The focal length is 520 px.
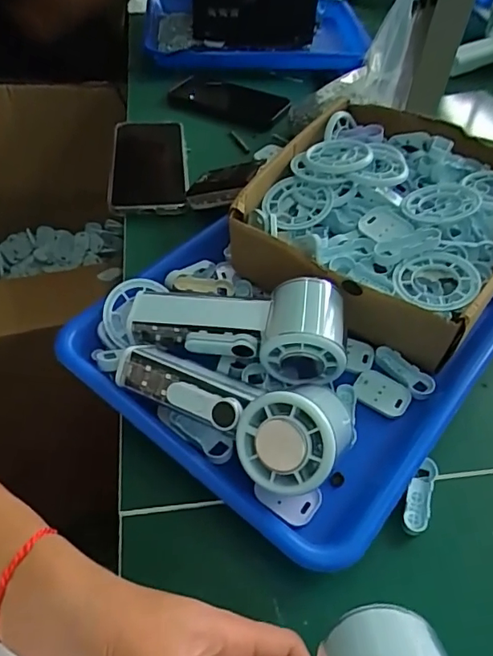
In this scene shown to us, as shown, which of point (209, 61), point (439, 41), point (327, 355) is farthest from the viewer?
point (209, 61)

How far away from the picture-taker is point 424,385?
0.379 m

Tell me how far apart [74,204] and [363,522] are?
77.2 cm

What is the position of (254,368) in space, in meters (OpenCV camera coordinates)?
(0.006, 0.029, 0.375)

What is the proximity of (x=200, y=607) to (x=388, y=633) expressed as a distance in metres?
0.083

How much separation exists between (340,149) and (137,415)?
10.97 inches

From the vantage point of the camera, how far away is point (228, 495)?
30.3 centimetres

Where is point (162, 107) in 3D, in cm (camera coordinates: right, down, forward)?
(-10.5, -27.7, 64.6)

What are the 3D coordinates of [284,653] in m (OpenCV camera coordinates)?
(0.017, 0.149, 0.236)

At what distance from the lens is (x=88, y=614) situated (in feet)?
0.716

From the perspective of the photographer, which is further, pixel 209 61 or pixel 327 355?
pixel 209 61

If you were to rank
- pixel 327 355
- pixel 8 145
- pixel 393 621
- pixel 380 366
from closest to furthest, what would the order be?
pixel 393 621, pixel 327 355, pixel 380 366, pixel 8 145

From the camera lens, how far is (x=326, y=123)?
0.447 metres

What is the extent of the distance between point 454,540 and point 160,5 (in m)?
0.876

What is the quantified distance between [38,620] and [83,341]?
20.0 cm

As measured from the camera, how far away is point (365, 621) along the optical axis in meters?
0.224

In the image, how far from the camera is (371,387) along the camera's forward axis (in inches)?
14.79

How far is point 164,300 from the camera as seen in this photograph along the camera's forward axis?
385mm

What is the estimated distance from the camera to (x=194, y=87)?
0.699 m

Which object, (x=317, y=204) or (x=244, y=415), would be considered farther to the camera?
(x=317, y=204)

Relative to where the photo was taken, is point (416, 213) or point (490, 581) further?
point (416, 213)

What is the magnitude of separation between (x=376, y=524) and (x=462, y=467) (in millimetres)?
88

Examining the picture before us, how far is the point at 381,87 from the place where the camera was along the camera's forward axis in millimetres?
558
